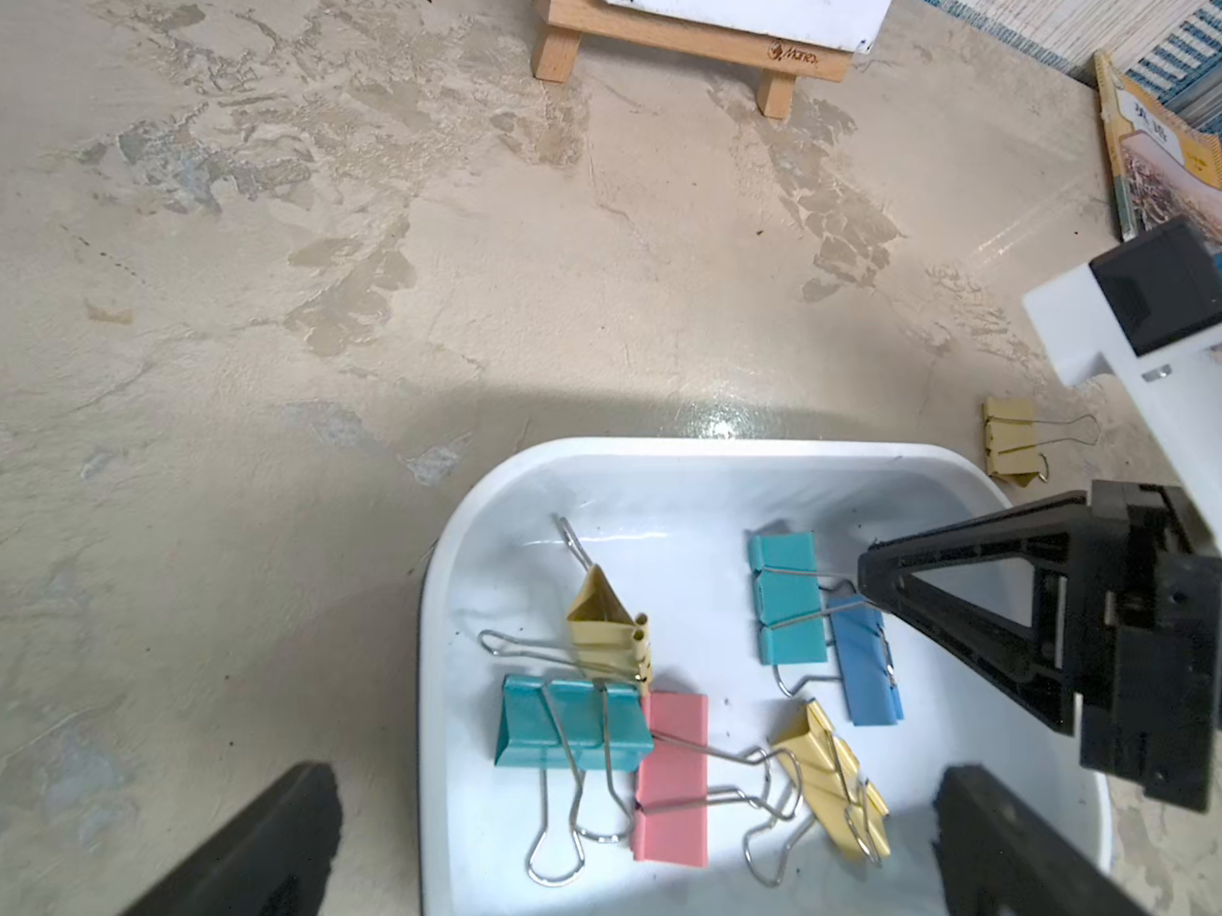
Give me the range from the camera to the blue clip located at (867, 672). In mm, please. 273 millimetres
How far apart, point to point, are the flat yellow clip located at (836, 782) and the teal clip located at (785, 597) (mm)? 67 millimetres
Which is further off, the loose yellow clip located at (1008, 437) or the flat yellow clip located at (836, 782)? The loose yellow clip
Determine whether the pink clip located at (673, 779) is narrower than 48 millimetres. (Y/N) Y
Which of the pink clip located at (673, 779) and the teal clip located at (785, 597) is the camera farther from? The teal clip
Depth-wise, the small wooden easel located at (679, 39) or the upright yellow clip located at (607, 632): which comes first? The upright yellow clip
